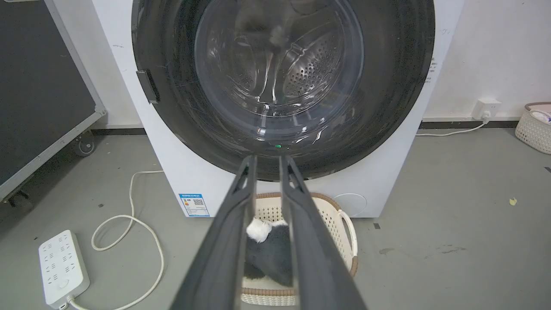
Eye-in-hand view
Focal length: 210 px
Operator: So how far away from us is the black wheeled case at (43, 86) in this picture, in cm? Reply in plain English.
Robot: Along the camera's viewing axis, the black wheeled case at (43, 86) is 77.6cm out.
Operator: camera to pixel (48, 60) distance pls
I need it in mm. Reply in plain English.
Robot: The camera sees pixel (48, 60) at a depth of 786mm.
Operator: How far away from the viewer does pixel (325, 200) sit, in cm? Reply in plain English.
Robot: The z-distance from the camera to pixel (325, 200) is 55.4cm.
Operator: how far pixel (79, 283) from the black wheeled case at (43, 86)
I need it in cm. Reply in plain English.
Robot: distance from pixel (79, 283) to the black wheeled case at (43, 86) is roughly 76.6cm
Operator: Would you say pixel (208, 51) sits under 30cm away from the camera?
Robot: No
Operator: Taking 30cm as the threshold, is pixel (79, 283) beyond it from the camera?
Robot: Yes
